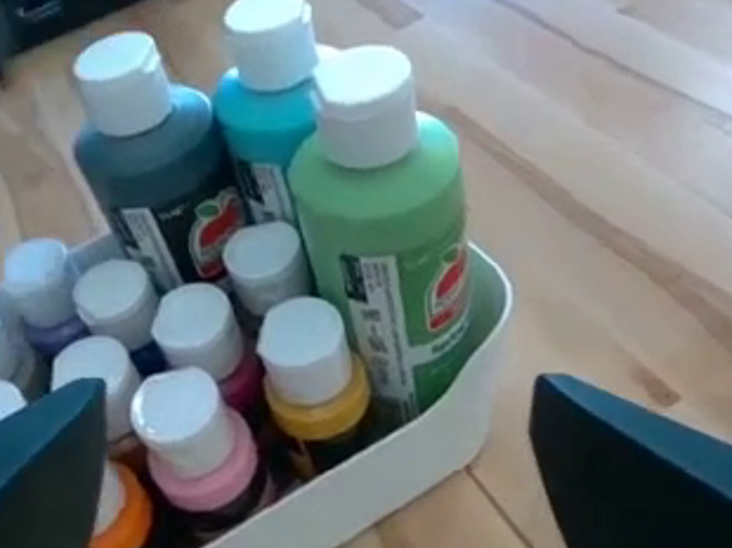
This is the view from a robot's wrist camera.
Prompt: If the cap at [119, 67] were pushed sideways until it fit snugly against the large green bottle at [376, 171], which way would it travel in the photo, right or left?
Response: right

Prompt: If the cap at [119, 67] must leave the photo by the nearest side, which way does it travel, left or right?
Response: left

